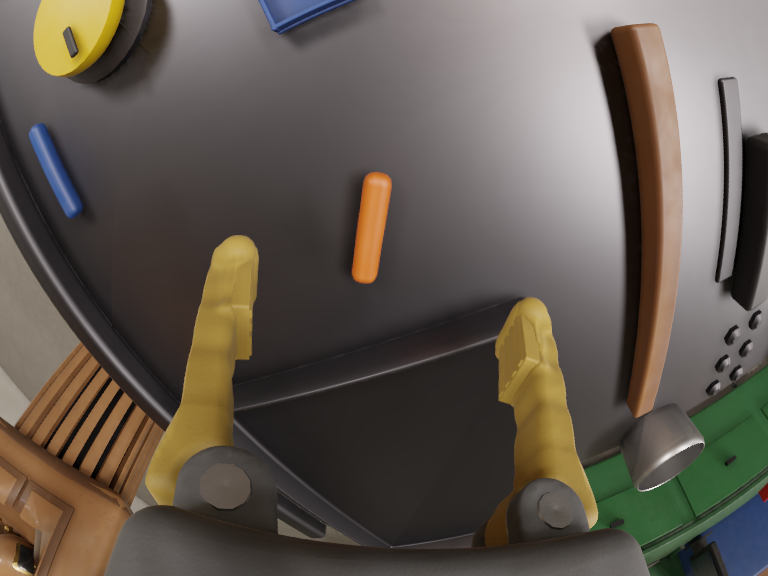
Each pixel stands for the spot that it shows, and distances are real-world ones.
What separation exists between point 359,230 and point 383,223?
1.7cm

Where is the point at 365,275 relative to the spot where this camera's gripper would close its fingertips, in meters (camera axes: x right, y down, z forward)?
(-0.014, -0.012, 0.106)

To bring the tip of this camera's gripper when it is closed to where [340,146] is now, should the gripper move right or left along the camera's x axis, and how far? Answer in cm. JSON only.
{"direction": "left", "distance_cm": 2.9}

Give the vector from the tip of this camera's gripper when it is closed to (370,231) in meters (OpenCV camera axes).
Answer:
(-0.010, -0.040, 0.089)

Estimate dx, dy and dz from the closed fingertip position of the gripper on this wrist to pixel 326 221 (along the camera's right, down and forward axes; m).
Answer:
(-0.042, -0.050, 0.104)

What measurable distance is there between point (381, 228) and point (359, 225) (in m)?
0.015

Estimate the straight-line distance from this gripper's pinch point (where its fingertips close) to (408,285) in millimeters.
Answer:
133

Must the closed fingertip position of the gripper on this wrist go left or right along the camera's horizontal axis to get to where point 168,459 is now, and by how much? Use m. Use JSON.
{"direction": "left", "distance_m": 0.041}

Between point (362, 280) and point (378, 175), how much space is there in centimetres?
7.5

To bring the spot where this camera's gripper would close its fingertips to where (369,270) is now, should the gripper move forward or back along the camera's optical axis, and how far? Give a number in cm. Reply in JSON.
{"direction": "forward", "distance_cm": 10.5}

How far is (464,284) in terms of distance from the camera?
267 mm

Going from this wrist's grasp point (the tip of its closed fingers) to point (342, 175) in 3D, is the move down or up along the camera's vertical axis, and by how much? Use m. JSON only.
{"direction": "up", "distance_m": 0.079}

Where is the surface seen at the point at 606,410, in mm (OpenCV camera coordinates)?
(287, 158, 365)

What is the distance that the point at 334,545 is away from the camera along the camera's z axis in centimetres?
3.8

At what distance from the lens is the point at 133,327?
0.292m

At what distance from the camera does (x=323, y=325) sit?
0.943 ft

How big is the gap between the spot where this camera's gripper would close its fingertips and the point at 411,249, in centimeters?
12.1

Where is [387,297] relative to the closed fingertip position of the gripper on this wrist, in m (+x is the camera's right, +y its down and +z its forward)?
(0.002, 0.004, 0.137)

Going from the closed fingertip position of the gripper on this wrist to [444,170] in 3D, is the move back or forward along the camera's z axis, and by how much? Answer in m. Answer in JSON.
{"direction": "forward", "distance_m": 0.085}

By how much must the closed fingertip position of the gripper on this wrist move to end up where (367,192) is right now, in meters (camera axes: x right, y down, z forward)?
(-0.011, -0.063, 0.077)
